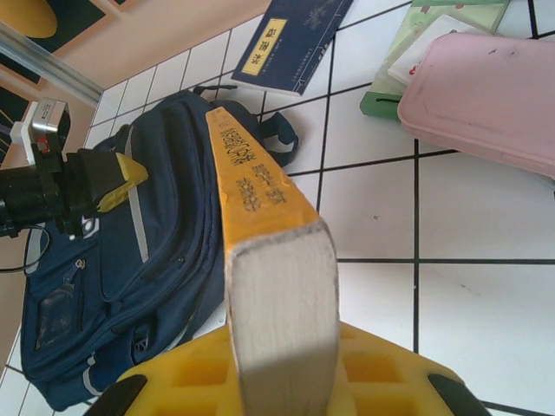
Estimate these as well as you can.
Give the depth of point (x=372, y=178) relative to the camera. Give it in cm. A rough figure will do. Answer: 34 cm.
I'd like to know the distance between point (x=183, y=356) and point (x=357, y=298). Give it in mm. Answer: 259 mm.
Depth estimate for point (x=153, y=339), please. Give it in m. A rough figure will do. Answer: 0.38 m.
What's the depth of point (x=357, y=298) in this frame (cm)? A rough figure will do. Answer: 31 cm.
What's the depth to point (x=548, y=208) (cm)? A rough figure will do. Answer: 25 cm.
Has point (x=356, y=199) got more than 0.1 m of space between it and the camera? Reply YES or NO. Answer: YES.
